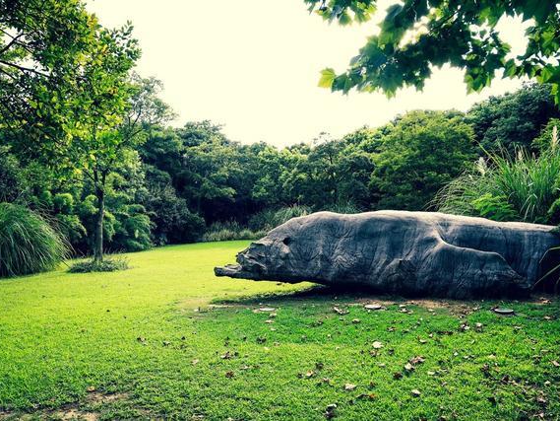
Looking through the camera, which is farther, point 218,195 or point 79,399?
point 218,195

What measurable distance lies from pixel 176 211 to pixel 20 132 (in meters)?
20.8

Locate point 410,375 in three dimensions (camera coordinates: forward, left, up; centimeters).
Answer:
(379, -135, -170)

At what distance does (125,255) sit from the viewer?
17533 mm

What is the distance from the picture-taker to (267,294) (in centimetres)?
818

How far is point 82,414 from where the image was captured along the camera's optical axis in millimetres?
3315

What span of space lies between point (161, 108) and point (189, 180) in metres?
14.4

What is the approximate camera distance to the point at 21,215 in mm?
12111

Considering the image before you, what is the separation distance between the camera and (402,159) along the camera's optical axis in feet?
61.7

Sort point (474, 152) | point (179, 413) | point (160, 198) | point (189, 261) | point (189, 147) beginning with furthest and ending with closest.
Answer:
point (189, 147)
point (160, 198)
point (474, 152)
point (189, 261)
point (179, 413)

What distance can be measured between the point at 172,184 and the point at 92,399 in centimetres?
2767

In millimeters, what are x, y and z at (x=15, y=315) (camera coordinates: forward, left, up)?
(6654, 4872, -1938)

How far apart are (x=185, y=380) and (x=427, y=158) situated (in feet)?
55.8

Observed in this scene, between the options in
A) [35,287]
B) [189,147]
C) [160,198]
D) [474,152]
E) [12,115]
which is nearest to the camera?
[12,115]

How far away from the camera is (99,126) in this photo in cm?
704

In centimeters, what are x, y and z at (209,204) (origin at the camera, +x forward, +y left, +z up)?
(3168, 617, 51)

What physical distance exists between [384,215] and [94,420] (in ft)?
20.4

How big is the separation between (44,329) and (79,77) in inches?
166

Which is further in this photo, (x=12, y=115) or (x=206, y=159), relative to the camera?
(x=206, y=159)

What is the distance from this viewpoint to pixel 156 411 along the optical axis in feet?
10.9

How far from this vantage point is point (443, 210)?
34.6 ft

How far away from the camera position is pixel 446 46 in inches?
119

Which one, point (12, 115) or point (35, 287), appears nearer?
point (12, 115)
